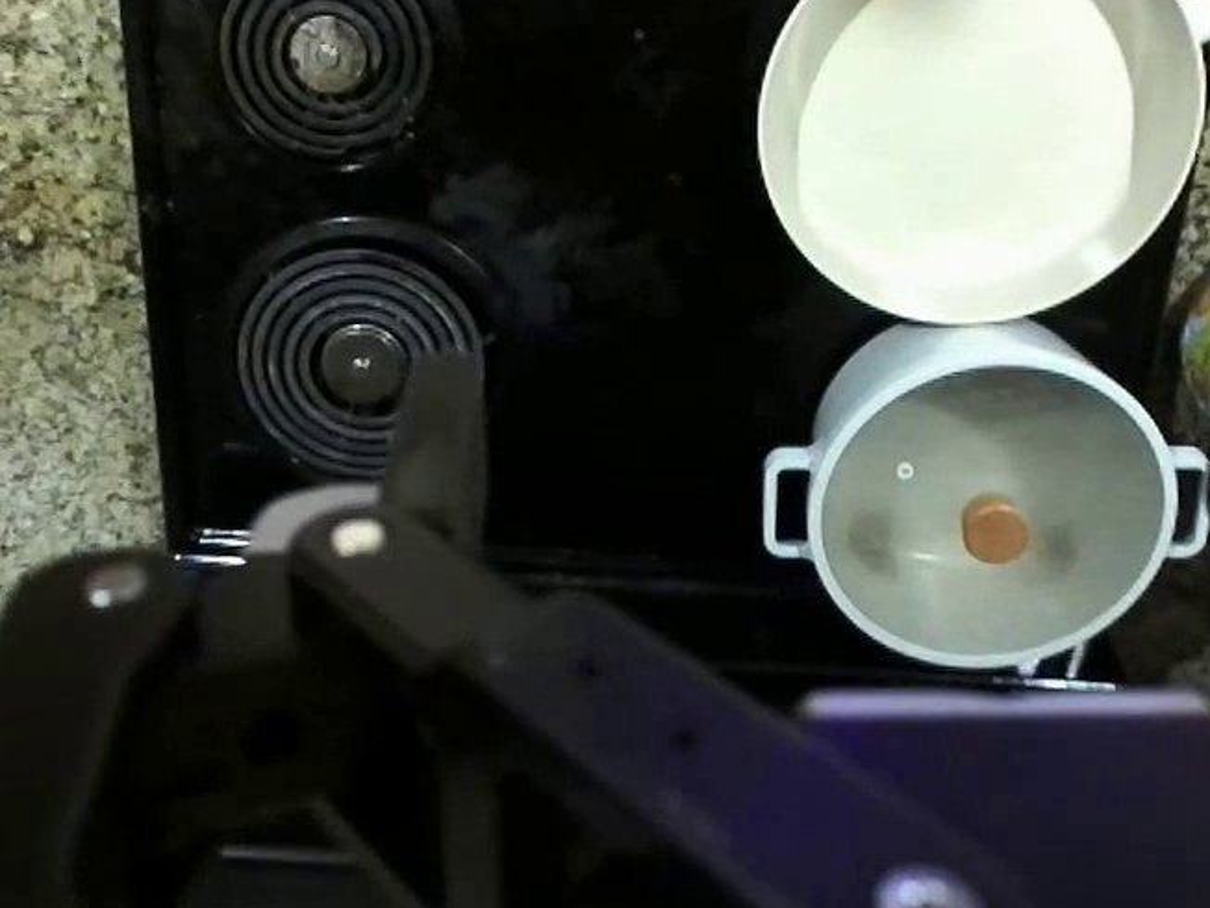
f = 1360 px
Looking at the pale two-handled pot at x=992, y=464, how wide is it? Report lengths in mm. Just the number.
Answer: 256
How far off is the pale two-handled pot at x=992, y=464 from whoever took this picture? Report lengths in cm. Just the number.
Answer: 95.4
